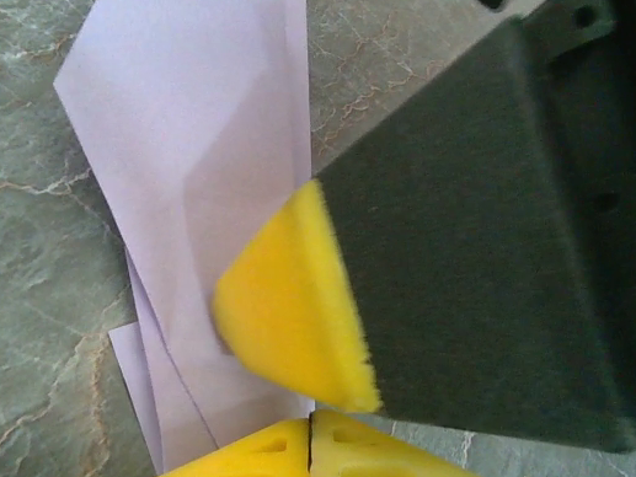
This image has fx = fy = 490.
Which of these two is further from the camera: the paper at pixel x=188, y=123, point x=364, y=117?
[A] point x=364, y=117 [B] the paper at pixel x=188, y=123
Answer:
A
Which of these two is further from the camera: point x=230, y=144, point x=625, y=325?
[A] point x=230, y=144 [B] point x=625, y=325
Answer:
A
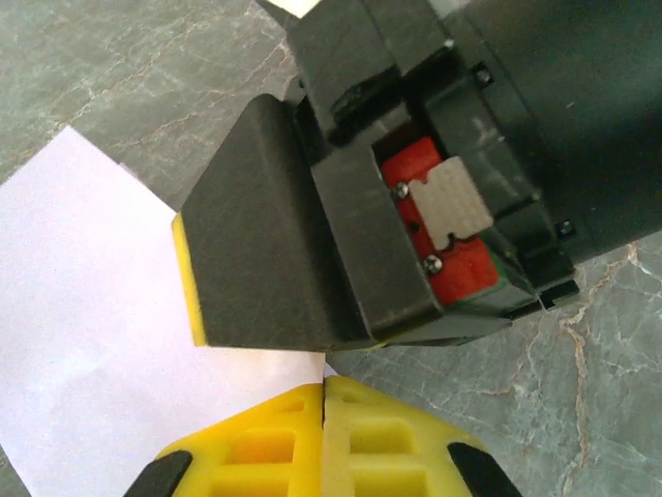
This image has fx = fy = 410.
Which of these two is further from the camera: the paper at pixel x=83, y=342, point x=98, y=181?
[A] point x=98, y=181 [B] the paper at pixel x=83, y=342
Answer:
A
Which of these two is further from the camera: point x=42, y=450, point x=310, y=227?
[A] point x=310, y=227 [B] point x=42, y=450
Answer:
B
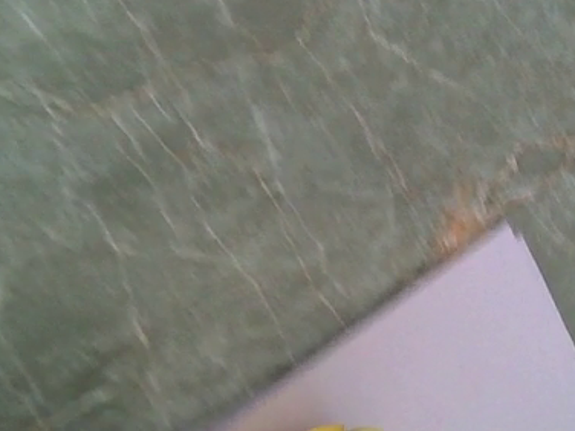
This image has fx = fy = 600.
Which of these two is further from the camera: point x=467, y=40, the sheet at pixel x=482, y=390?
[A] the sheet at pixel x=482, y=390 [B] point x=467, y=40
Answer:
B
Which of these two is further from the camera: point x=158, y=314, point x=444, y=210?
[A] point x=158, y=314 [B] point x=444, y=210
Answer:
B
